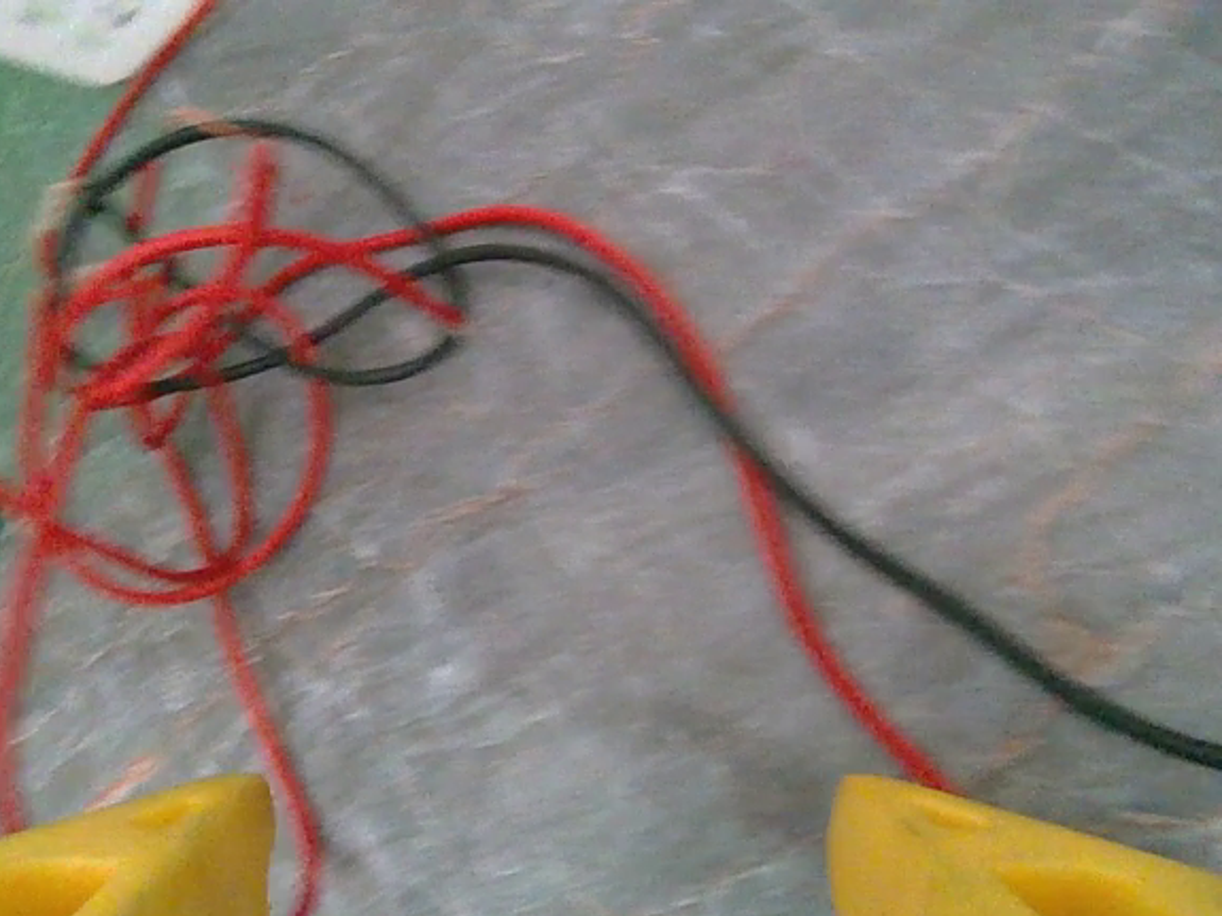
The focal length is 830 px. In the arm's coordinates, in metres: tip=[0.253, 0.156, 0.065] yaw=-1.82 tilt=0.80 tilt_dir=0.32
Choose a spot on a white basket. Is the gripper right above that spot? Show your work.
White basket: at (81, 41)
Spot straight below the gripper: (696, 769)
Gap right in the image ≈ -0.149 m
Gap up in the image ≈ 0.175 m
Image right, in the arm's axes = (cos(yaw), sin(yaw)) = (cos(-1.82), sin(-1.82)) = (-0.247, -0.969)
Image up, in the arm's axes = (-sin(yaw), cos(yaw)) = (0.969, -0.247)
Move = gap right × image right + gap up × image up = -0.149 × (-0.247, -0.969) + 0.175 × (0.969, -0.247) = (0.206, 0.101) m
New position = tip + move = (0.253, 0.156) + (0.206, 0.101) = (0.459, 0.257) m
Length of the move = √(0.206² + 0.101²) = 0.229 m
Lined up (within 0.02 m)? 0.229 ≥ 0.02, so no
